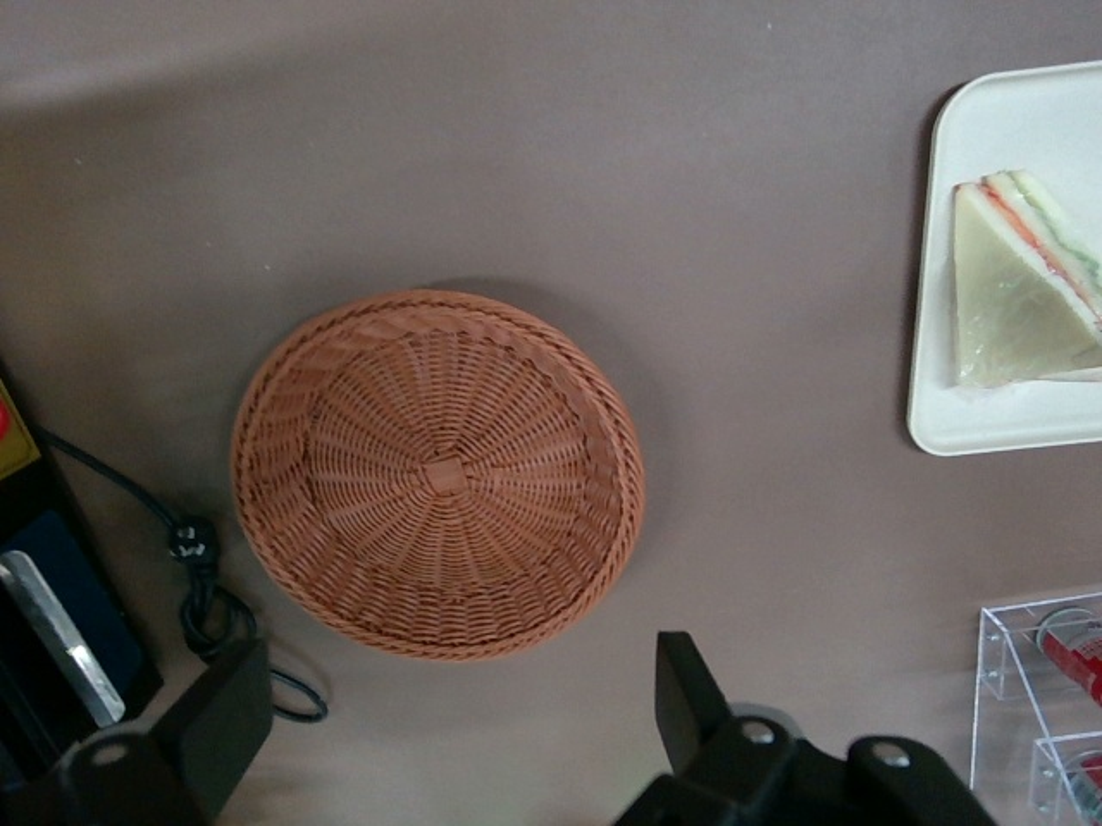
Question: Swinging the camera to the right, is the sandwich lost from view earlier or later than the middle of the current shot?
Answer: Later.

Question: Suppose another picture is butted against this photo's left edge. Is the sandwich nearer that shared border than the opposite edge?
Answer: No.

